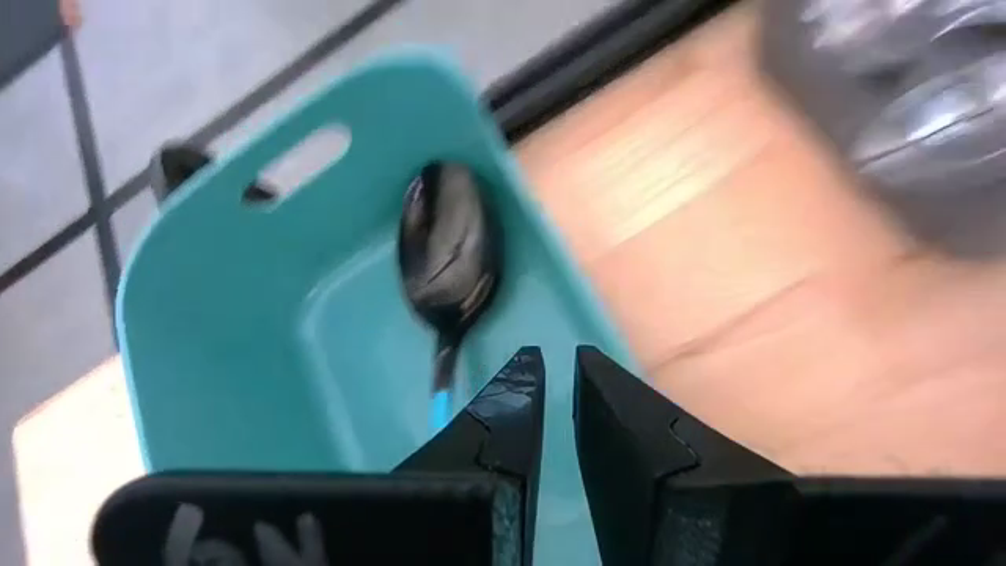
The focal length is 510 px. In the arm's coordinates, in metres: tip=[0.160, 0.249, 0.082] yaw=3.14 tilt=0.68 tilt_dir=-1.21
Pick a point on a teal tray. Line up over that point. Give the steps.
Teal tray: at (238, 299)
Spot straight below the gripper: (603, 402)
Error right in the image ≈ -0.149 m
Error up in the image ≈ 0.045 m
Image right, in the arm's axes = (cos(yaw), sin(yaw)) = (cos(3.14), sin(3.14)) = (-1.000, 0.002)
Image up, in the arm's axes = (-sin(yaw), cos(yaw)) = (-0.002, -1.000)
Move = error right × image right + error up × image up = -0.149 × (-1.000, 0.002) + 0.045 × (-0.002, -1.000) = (0.149, -0.045) m
New position = tip + move = (0.160, 0.249) + (0.149, -0.045) = (0.309, 0.204) m
Distance to move = √(0.149² + (-0.045)²) = 0.156 m
Lined up before moving (within 0.02 m)? 0.156 ≥ 0.02, so no
